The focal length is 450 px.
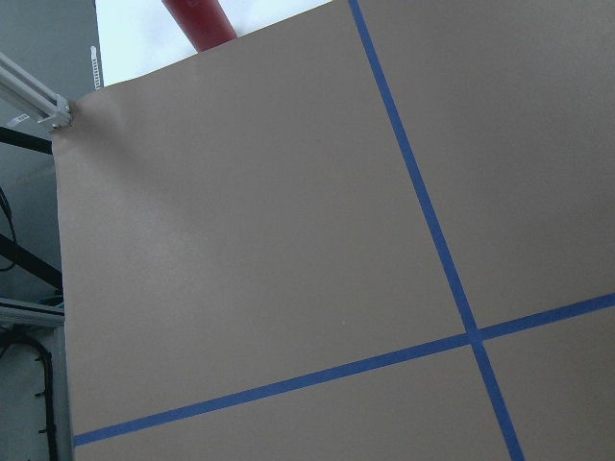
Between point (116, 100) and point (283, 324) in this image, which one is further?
point (116, 100)

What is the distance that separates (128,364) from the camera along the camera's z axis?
1.491 feet

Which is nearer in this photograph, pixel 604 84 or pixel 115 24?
pixel 604 84

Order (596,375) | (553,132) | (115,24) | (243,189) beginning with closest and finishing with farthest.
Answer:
(596,375)
(553,132)
(243,189)
(115,24)

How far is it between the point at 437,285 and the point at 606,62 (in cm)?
26.9

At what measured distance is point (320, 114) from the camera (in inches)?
18.93

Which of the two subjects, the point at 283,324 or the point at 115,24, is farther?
the point at 115,24

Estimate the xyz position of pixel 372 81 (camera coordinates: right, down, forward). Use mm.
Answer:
(69, -162, 477)

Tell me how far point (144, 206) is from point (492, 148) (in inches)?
14.58

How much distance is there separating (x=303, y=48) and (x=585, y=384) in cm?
43.1

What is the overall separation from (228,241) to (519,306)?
28.3cm

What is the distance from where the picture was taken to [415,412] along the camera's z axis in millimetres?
381

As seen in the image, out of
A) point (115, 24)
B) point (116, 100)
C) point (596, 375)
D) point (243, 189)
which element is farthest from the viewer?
point (115, 24)

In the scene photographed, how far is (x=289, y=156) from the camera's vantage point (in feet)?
1.56

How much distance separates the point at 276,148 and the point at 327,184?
73mm

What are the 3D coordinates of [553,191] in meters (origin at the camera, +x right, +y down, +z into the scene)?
(0.222, -0.038, 0.403)

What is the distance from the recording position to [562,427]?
1.158 ft

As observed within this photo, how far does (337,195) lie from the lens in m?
0.45

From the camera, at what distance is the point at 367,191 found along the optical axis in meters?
0.45

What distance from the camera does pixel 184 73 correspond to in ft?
1.77

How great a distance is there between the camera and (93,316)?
0.48 meters

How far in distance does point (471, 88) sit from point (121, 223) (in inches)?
15.75

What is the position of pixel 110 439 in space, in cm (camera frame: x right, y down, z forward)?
(-19.3, 20.3, 43.7)
